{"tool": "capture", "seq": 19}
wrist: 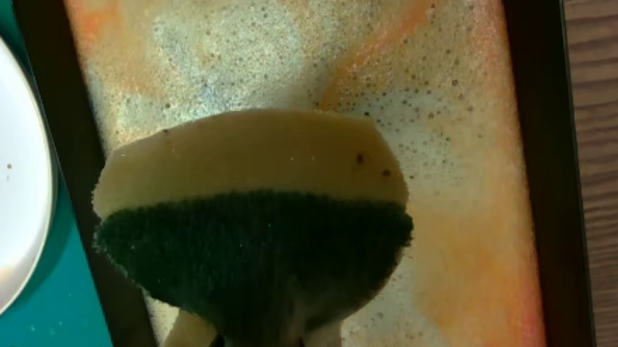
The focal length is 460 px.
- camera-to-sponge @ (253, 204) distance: 0.08 meters
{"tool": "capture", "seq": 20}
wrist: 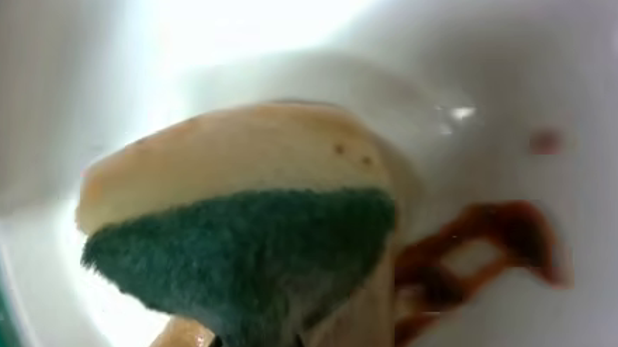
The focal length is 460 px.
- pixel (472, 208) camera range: 0.10 meters
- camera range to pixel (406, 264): 0.10 meters
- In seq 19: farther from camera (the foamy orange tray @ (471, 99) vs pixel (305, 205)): the foamy orange tray @ (471, 99)
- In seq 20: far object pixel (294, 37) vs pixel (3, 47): pixel (3, 47)
